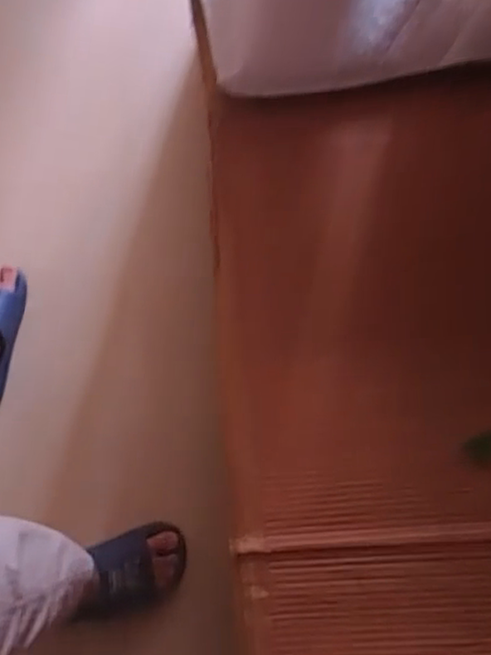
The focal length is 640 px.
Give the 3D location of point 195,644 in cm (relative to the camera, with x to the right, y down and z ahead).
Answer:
(-9.0, 52.8, 119.2)

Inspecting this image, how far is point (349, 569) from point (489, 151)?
0.696 metres

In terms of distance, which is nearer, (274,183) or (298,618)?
(298,618)

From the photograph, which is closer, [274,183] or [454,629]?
[454,629]

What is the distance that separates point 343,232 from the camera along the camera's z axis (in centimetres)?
121.4

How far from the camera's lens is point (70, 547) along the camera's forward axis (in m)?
0.733

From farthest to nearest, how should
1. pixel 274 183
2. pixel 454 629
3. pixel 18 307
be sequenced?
pixel 18 307
pixel 274 183
pixel 454 629

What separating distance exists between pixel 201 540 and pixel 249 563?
413 millimetres

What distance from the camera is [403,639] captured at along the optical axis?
0.883 m

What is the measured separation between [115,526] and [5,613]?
714 mm

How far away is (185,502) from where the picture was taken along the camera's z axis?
51.77 inches

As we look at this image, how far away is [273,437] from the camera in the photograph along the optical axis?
4.269ft

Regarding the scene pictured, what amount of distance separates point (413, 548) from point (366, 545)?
0.196 ft

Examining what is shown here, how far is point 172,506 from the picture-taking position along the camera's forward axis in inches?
51.91

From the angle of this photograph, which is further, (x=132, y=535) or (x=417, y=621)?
(x=132, y=535)

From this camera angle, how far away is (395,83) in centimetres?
96.8

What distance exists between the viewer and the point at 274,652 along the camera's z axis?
88.1 centimetres

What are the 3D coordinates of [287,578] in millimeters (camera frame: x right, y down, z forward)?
(51, 312, 888)

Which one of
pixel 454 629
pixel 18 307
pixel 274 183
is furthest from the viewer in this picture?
pixel 18 307

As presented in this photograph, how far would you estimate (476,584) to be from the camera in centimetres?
88.7

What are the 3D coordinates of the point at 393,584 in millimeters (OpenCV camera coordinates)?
(187, 318, 891)

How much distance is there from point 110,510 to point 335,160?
2.666 feet

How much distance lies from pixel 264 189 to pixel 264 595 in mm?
659
